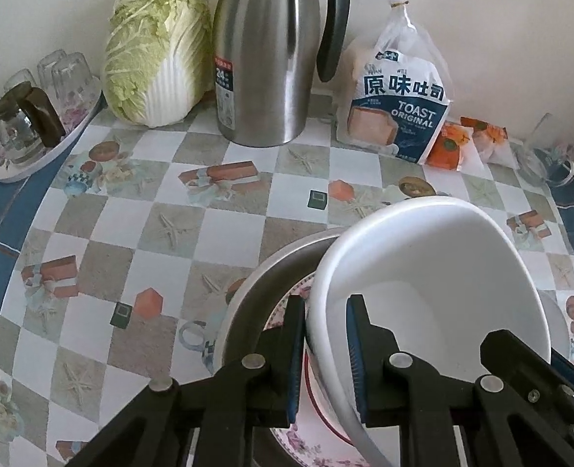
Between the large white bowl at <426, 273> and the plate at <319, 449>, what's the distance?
around 14.5 centimetres
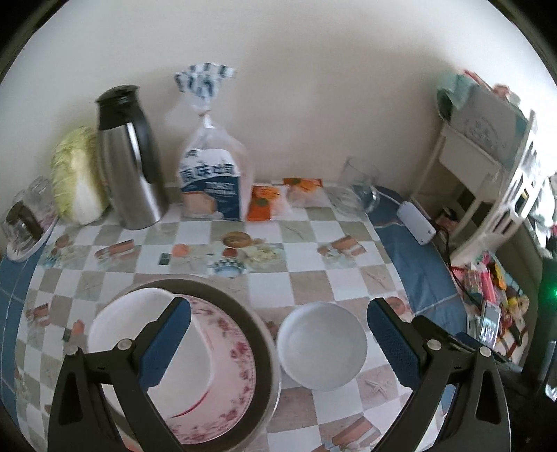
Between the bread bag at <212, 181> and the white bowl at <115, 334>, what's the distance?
around 27.3 centimetres
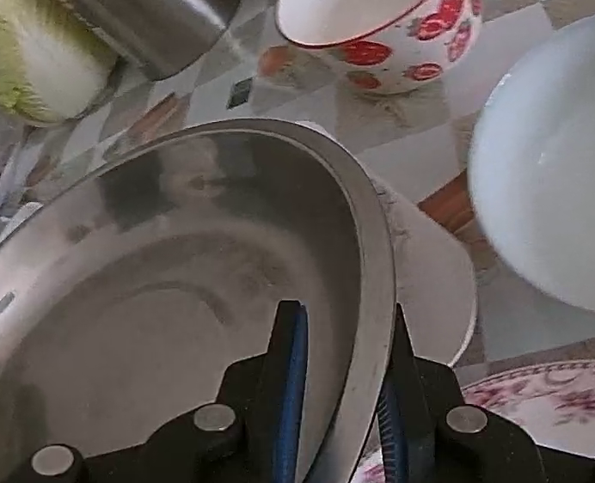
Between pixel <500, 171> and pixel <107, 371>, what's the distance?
around 17.0 centimetres
